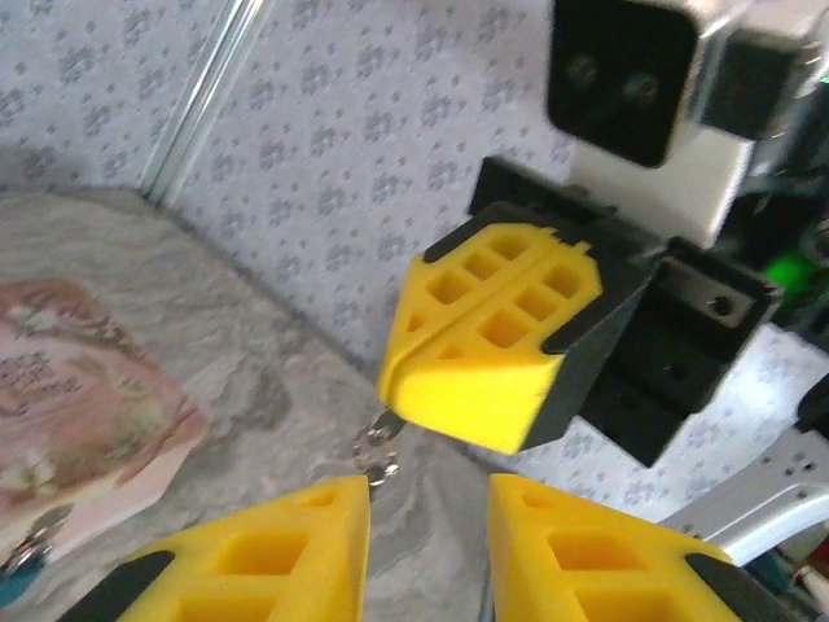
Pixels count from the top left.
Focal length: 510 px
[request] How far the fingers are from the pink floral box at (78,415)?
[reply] 316 millimeters.
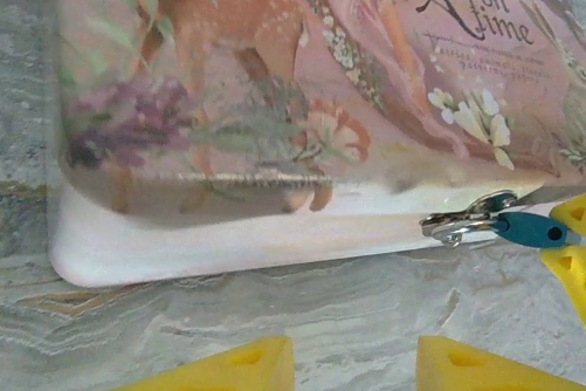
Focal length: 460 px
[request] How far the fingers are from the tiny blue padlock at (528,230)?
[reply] 88 millimeters.
